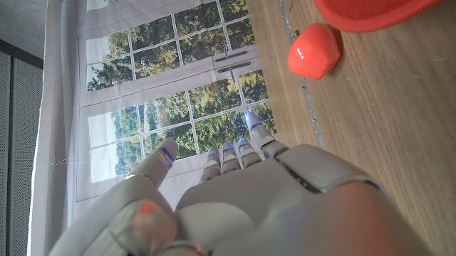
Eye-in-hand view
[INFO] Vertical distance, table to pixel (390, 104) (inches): 0
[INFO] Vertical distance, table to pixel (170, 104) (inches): 14
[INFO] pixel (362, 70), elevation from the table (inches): 0
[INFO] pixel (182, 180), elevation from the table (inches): 14
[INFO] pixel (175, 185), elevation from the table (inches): 15
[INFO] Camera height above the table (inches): 6
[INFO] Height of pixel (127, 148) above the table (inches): 21
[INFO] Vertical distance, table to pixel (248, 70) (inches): 2
